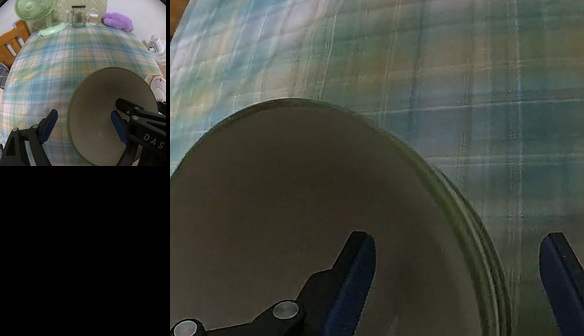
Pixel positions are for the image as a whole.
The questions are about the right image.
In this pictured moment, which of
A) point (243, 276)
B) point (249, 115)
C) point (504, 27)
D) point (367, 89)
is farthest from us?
point (367, 89)

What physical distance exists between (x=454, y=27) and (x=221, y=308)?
7.81 inches

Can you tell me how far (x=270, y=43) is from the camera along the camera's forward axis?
282mm

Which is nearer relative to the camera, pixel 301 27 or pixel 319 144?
pixel 319 144

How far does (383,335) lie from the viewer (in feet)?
0.414

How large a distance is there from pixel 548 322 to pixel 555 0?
0.599 feet

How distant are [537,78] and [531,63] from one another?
10mm

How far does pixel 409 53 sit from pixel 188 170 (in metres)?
0.148

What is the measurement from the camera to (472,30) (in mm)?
199

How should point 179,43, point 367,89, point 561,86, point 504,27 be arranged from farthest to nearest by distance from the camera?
point 179,43
point 367,89
point 504,27
point 561,86

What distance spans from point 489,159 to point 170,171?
28.9 centimetres

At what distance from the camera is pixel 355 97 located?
222 mm

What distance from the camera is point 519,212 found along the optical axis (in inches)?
6.30

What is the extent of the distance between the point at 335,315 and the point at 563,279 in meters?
0.060

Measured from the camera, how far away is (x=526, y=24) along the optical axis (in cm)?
18.4

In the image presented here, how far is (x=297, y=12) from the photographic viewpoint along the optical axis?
0.914ft

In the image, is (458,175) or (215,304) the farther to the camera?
(458,175)

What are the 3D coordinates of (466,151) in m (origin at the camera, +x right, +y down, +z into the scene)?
(0.046, -0.008, 0.181)

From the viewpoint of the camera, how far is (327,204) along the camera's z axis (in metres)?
0.131

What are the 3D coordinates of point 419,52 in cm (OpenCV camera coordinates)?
(2.5, -7.1, 21.1)

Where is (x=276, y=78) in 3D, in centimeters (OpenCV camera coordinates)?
(-8.0, -6.7, 26.3)

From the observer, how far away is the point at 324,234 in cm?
13.6

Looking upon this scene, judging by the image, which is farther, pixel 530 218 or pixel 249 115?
pixel 530 218
